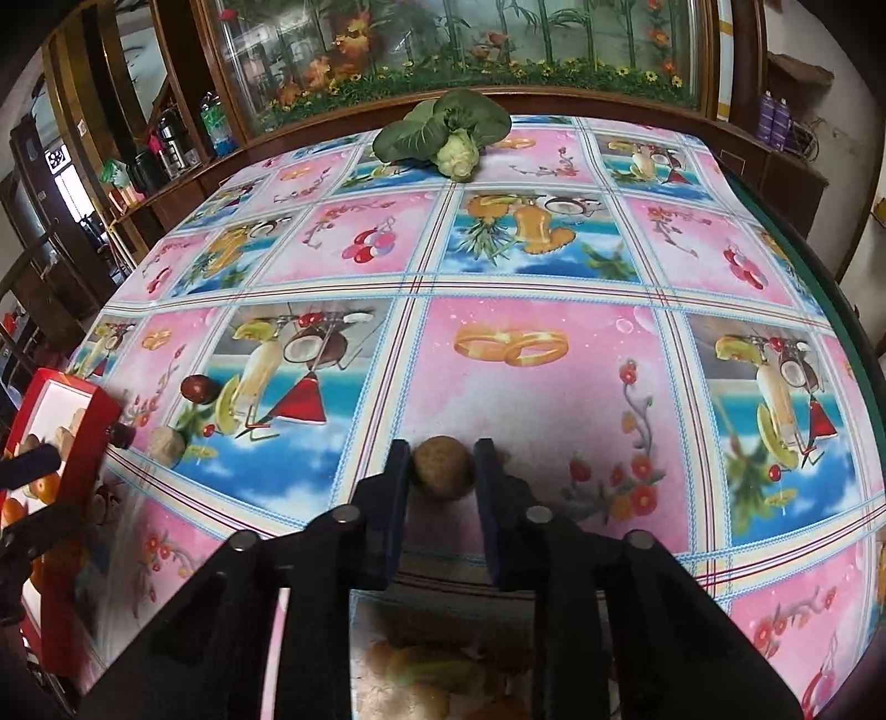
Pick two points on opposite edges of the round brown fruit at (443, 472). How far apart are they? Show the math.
Actual size ≈ 2.2 cm
Edge pixels: (442, 435), (444, 500)
Size in the image = √((444 − 442)² + (500 − 435)²) = 65 px
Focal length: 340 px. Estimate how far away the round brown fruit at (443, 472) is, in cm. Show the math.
Depth = focal length × actual size / size in the image = 340 × 2.2 / 65 = 11.5 cm
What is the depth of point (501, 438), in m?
0.126
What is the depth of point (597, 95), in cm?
70.4
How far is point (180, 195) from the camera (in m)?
0.986
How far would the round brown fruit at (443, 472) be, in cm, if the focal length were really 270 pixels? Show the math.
Depth = focal length × actual size / size in the image = 270 × 2.2 / 65 = 9.1 cm
